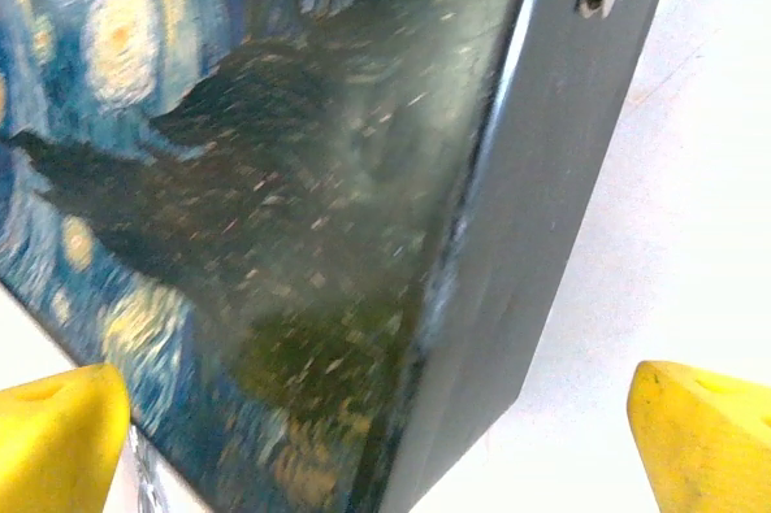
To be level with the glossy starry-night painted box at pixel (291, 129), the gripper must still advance 1.1 centimeters.
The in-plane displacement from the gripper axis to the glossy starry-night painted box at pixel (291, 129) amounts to 1.4 centimeters left and 4.6 centimeters up.
